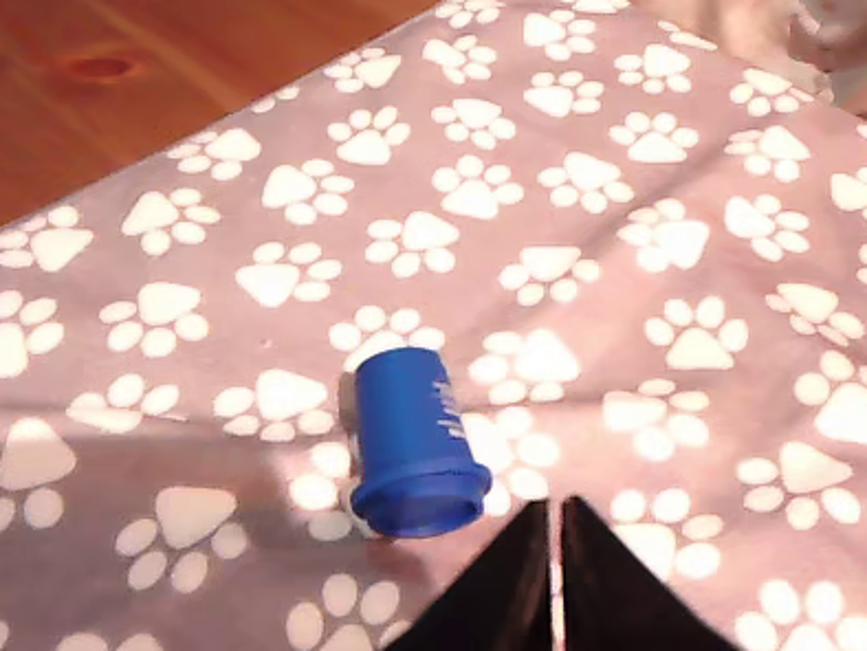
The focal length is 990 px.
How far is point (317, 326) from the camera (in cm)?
31.5
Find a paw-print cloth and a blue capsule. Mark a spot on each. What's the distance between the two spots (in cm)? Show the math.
Paw-print cloth: pixel (857, 344), depth ≈ 32.0 cm
Blue capsule: pixel (412, 438), depth ≈ 24.4 cm
Gap in the image plane ≈ 13.7 cm
Depth gap = 32.0 − 24.4 = 7.6 cm
Total distance = √(gap in the image plane² + depth gap²) = √(13.7² + 7.6²) = 15.7 cm
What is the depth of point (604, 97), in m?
0.408
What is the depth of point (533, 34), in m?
0.437
